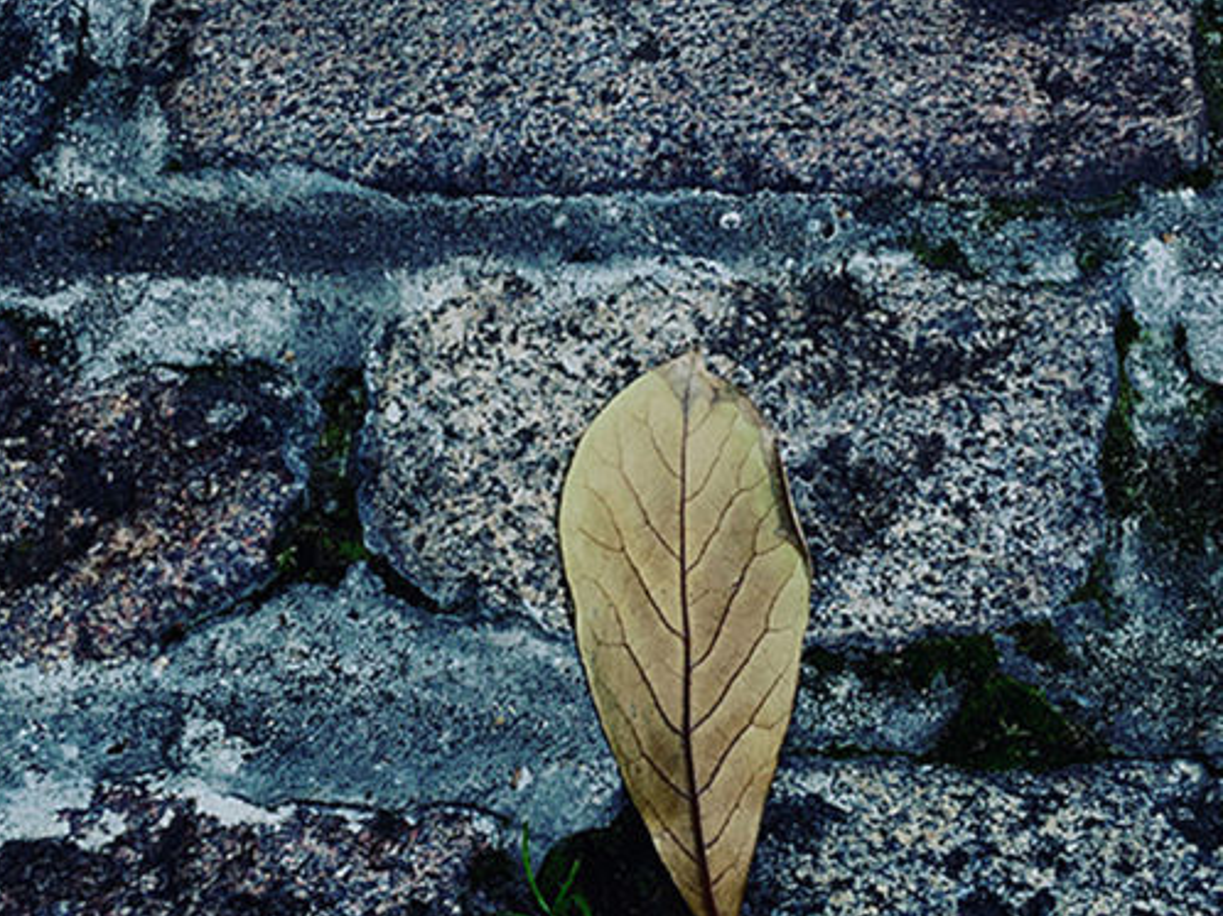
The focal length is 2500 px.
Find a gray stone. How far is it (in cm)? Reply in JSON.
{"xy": [679, 18], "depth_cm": 55.8}
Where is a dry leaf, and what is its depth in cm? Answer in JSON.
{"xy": [688, 620], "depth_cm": 45.9}
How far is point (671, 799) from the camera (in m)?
0.462
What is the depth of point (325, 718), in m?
0.499
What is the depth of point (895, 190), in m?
0.537
